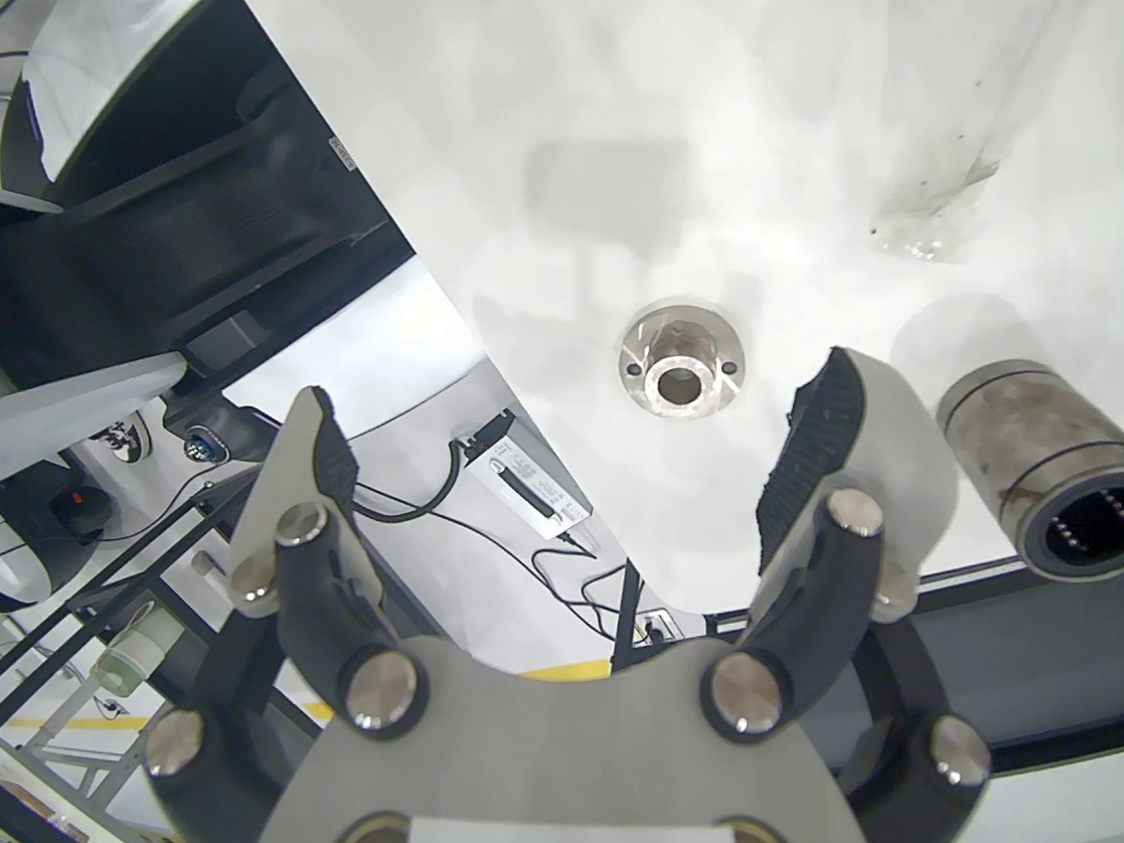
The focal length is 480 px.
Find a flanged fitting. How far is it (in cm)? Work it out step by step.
Position in the image: (681, 361)
Edge pixels: (619, 361), (744, 361)
Apparent size = 744 − 619 = 125 px
Physical size ≈ 5.7 cm
Depth = focal length × physical size ÷ apparent size = 480 × 5.7 ÷ 125 = 21.9 cm
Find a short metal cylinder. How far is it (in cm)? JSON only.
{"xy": [1060, 479], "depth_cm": 13.9}
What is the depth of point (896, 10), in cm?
14.7
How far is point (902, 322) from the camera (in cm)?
19.3
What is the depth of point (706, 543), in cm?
27.2
